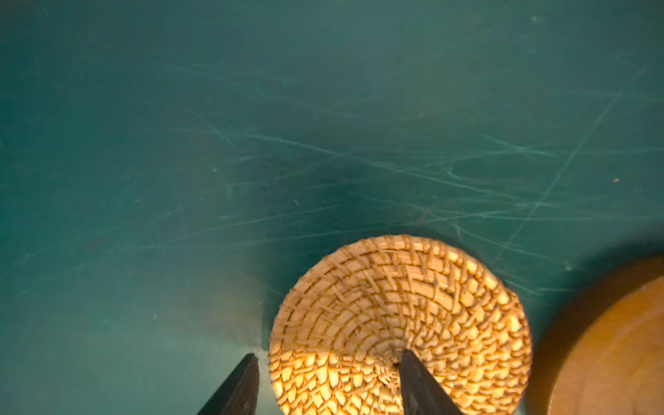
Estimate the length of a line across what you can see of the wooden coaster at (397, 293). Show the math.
Actual size: about 10.1 cm
Edge pixels: (274, 325), (527, 325)
Size in pixels = 527 - 274 = 253 px
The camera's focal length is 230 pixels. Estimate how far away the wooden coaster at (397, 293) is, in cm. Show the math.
Distance = focal length * actual size / size in pixels = 230 * 10.1 / 253 = 9.2 cm
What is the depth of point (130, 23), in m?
0.084
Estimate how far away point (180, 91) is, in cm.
8.7
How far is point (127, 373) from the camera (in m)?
0.112
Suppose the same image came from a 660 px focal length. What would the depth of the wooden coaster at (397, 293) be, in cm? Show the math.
Distance = focal length * actual size / size in pixels = 660 * 10.1 / 253 = 26.3 cm
